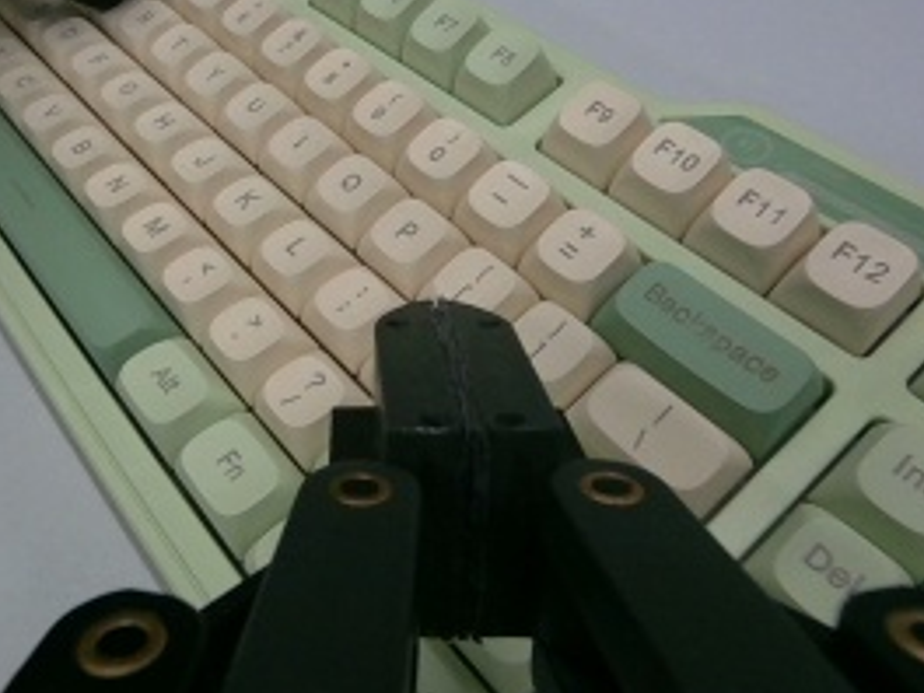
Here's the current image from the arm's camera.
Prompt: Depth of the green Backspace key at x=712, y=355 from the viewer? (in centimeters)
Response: around 12.6 cm

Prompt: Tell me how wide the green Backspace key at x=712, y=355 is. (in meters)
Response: around 0.017 m

